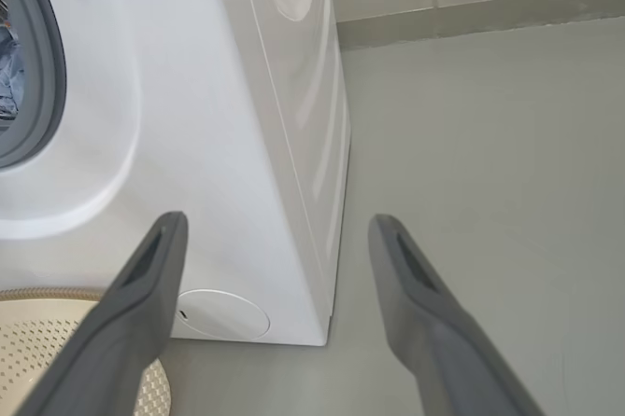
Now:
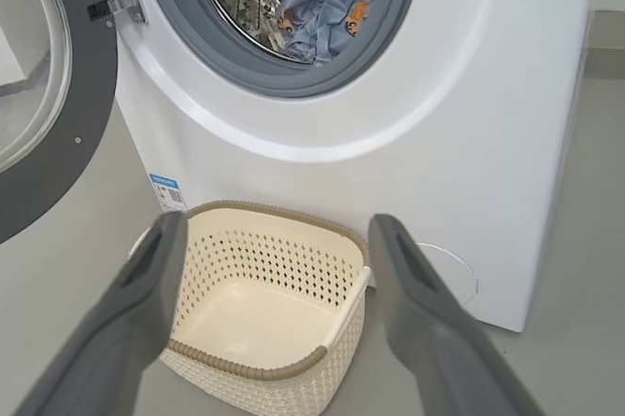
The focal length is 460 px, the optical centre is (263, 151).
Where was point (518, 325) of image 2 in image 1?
[321, 340]
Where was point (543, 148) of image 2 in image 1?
[253, 176]
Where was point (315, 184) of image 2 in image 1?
[65, 256]
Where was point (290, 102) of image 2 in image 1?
[3, 172]
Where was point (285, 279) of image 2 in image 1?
hidden
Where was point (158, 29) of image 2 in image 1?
out of view
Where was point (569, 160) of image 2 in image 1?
[357, 135]
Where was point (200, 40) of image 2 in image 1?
out of view
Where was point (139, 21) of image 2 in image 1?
out of view
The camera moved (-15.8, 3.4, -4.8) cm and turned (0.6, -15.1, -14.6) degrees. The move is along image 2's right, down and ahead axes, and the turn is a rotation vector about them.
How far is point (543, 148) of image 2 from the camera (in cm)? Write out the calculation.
Match in image 1: (253, 176)
Lens distortion: small
Without the rotation = (253, 176) rotated by (-0.6, 15.1, 14.6) degrees = (368, 194)
Disparity in x = 368 - 543 = -175 px
Pixels from centre = 368 - 263 = 105 px
Depth = (focal length * move right - pixels from centre * move ahead) / disparity = (460 * (-15.8) - 105 * (-4.8)) / (-175) = (-7268 - (-504)) / (-175) = -6764 / (-175) = 38.7 cm
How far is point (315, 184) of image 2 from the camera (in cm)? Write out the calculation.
Match in image 1: (65, 256)
Lens distortion: small
Without the rotation = (65, 256) rotated by (-0.6, 15.1, 14.6) degrees = (177, 218)
Disparity in x = 177 - 315 = -138 px
Pixels from centre = 177 - 263 = -86 px
Depth = (focal length * move right - pixels from centre * move ahead) / disparity = (460 * (-15.8) - (-86) * (-4.8)) / (-138) = (-7268 - 412.8) / (-138) = -7680.8 / (-138) = 55.7 cm
